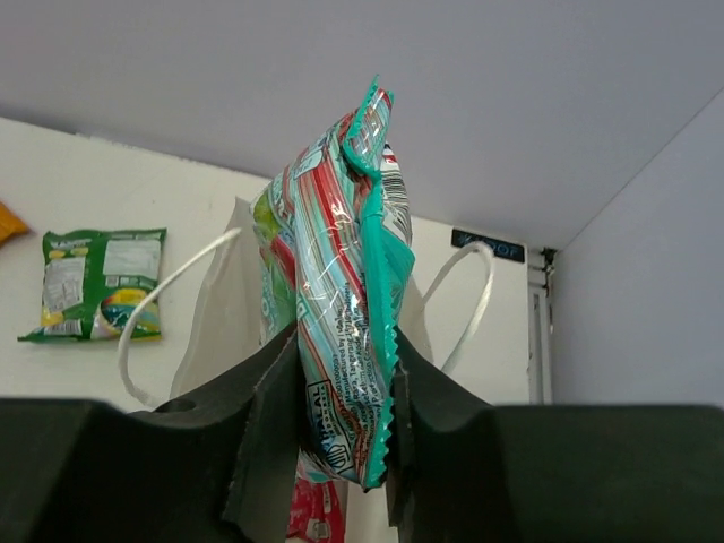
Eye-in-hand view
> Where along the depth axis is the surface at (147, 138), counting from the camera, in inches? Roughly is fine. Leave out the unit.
25
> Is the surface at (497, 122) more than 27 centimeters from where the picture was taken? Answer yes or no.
Yes.
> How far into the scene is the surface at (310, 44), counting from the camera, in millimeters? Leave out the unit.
460
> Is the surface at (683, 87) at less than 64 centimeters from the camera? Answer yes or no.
Yes.
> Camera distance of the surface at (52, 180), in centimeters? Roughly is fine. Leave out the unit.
58
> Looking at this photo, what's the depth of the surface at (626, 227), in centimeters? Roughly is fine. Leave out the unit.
51
